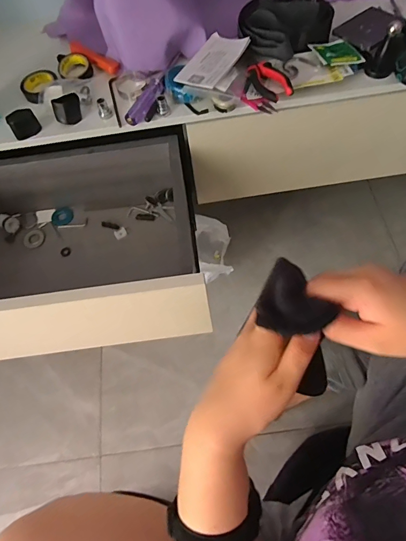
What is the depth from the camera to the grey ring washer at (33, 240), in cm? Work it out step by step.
Edge pixels: (23, 238), (45, 238)
Actual size parallel to the image plane ≈ 4.5 cm
Size in the image = 45 − 23 = 22 px
Focal length ≈ 360 px
Distance from the camera = focal length × actual size / size in the image = 360 × 4.5 / 22 = 73.6 cm
